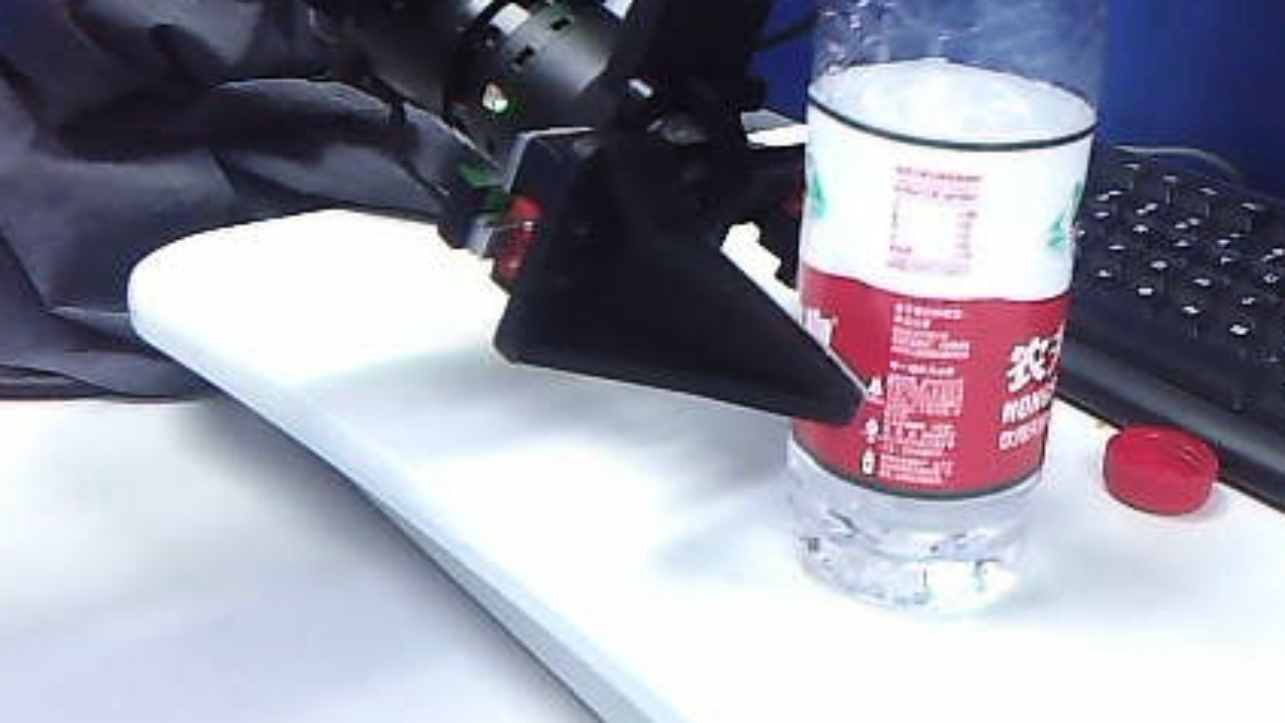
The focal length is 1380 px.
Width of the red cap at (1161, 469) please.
33 mm.
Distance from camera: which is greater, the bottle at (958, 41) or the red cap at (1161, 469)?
The red cap.
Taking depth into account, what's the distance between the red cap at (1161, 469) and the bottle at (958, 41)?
172 mm.
